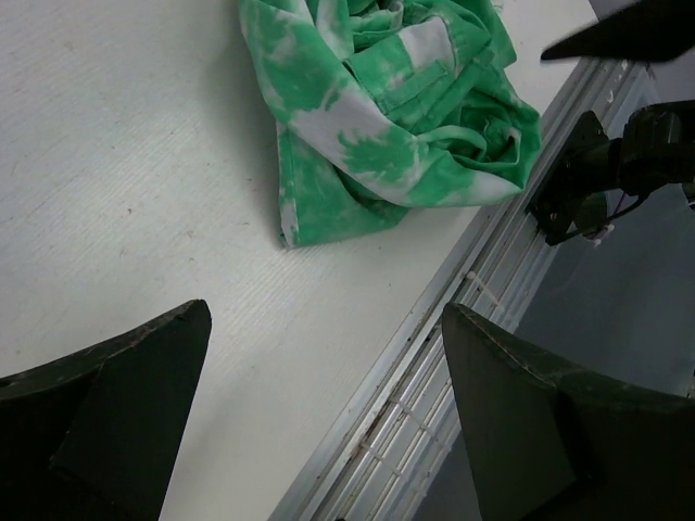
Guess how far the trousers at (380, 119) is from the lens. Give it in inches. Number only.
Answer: 10.6
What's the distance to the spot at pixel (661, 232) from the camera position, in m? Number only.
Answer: 0.698
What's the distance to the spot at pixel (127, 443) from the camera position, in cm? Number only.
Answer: 9.5
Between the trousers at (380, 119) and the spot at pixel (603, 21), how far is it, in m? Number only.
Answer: 0.130
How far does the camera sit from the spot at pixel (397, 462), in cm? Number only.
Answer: 41.5
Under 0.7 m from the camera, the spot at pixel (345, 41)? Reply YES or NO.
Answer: YES
